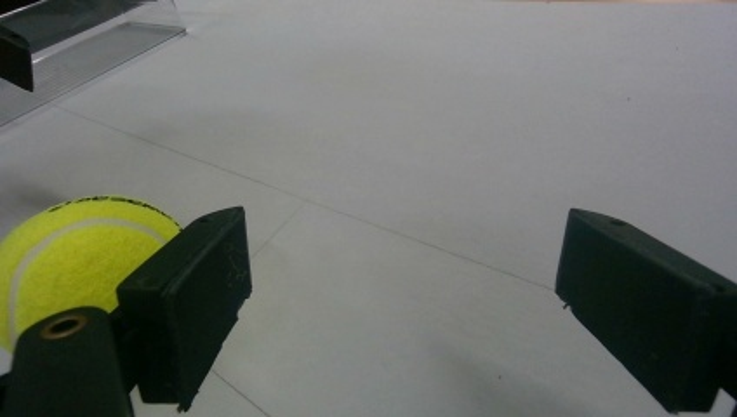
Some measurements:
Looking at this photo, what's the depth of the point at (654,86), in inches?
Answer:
9.3 in
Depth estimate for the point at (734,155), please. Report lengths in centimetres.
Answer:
18.6 cm
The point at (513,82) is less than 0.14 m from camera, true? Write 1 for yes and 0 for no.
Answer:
0
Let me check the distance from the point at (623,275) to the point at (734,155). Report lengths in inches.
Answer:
7.0 in
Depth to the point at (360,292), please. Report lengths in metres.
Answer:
0.163 m
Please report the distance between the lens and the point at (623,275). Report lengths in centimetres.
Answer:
7.4 cm
